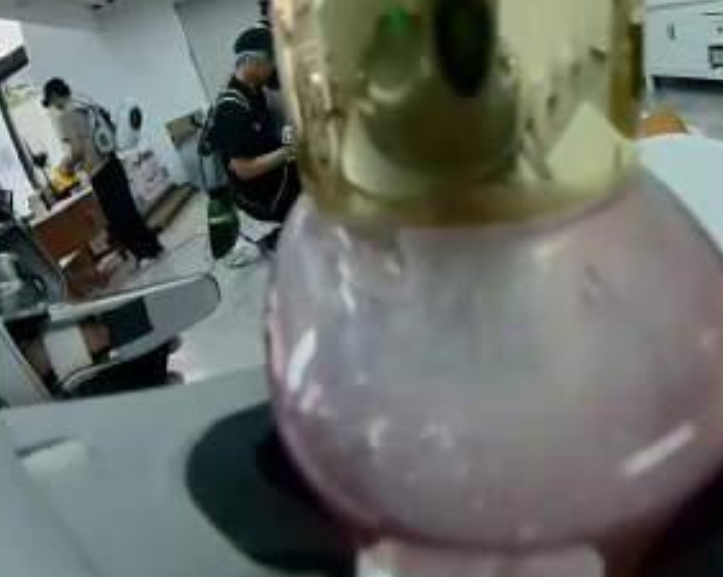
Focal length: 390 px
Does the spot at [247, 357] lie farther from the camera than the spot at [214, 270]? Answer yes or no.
no
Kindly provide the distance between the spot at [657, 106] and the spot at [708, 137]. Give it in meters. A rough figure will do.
approximately 0.8 m
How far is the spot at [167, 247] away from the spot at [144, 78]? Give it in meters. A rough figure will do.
approximately 3.3 m
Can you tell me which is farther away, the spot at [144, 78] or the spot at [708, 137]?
the spot at [144, 78]
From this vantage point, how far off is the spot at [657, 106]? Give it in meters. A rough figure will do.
approximately 2.1 m
